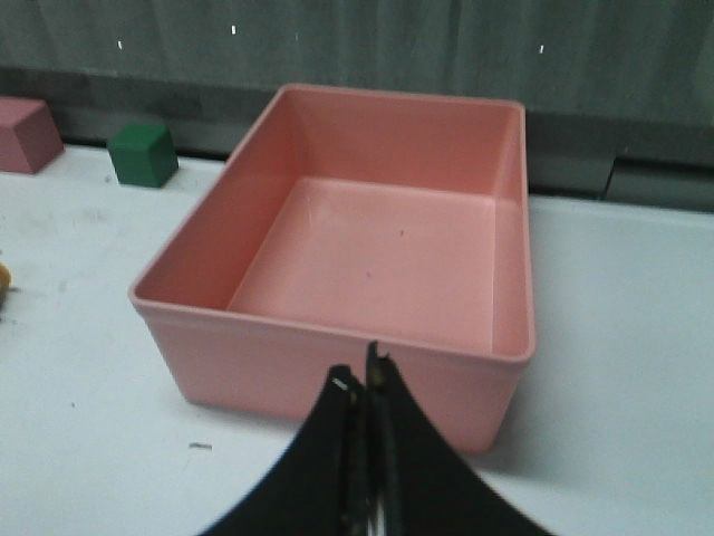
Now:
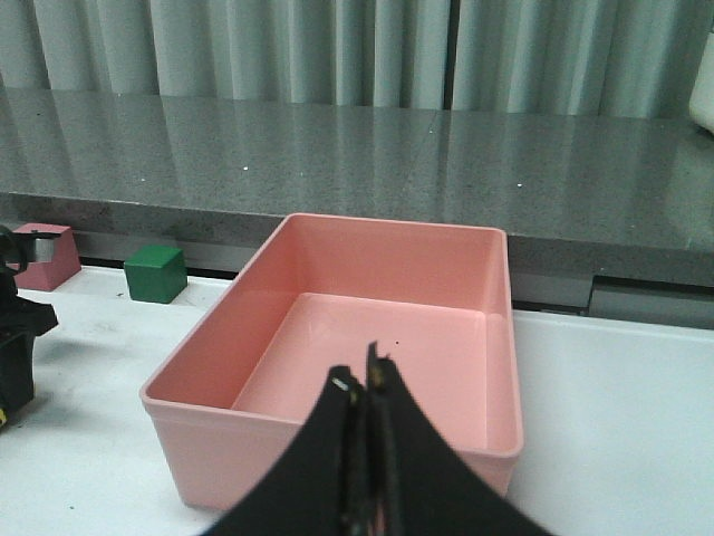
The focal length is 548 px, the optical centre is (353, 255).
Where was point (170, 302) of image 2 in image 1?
[160, 186]
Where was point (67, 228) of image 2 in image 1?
[43, 103]
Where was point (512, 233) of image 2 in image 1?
[531, 108]
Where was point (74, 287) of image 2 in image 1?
[57, 170]
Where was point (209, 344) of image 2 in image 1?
[201, 239]
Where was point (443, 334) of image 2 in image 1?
[450, 221]
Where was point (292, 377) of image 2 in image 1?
[293, 269]
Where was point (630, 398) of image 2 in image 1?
[643, 287]
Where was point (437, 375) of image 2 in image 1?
[443, 265]
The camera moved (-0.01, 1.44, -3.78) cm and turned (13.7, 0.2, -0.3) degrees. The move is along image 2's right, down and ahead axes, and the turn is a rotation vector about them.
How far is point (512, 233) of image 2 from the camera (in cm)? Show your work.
Match in image 1: (531, 108)
Lens distortion: small
Corrected for the turn = (531, 108) rotated by (-13.7, -0.2, 0.3) degrees = (523, 243)
Disparity in x = 523 − 512 = 11 px
Pixels from centre = 523 − 353 = 170 px
Depth = (focal length × move right − pixels from centre × move ahead) ÷ disparity = (548 × (-0.01) − 170 × (-3.78)) ÷ 11 = (-5.48 − (-642.6)) ÷ 11 = 637.12 ÷ 11 = 57.9 cm
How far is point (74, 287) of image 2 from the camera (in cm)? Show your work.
Match in image 1: (57, 170)
Lens distortion: small
Corrected for the turn = (57, 170) rotated by (-13.7, -0.2, 0.3) degrees = (57, 300)
Disparity in x = 57 − 74 = -17 px
Pixels from centre = 57 − 353 = -296 px
Depth = (focal length × move right − pixels from centre × move ahead) ÷ disparity = (548 × (-0.01) − (-296) × (-3.78)) ÷ (-17) = (-5.48 − 1118.88) ÷ (-17) = -1124.36 ÷ (-17) = 66.1 cm
